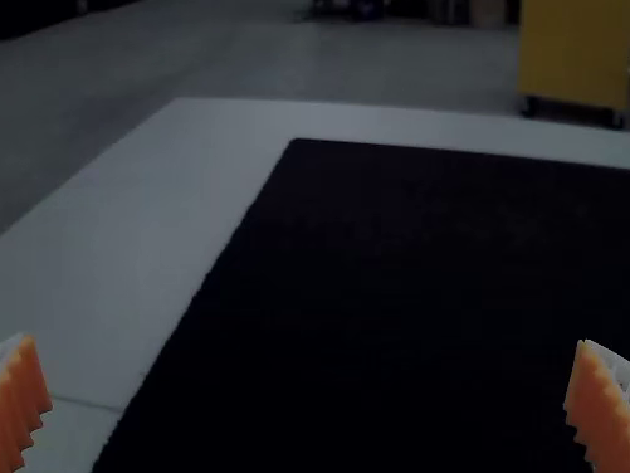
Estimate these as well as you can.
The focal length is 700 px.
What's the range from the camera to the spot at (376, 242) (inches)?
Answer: approx. 25.1 inches
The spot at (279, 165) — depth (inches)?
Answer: approx. 32.4 inches
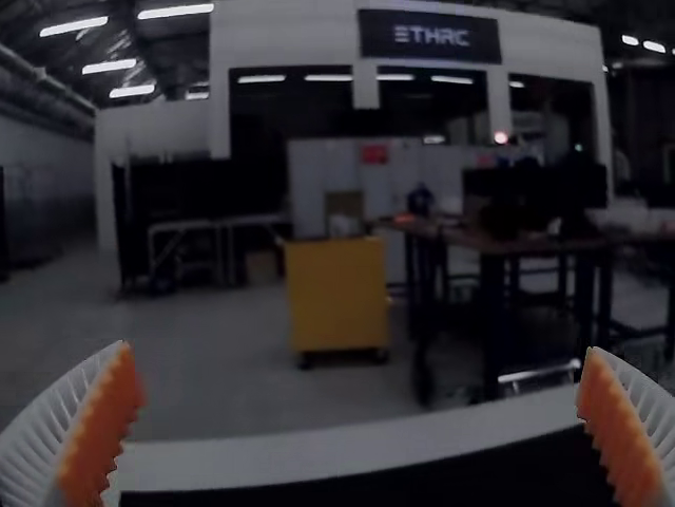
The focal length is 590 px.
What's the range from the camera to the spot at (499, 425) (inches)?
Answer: approx. 45.6 inches
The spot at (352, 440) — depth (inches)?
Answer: approx. 44.5 inches
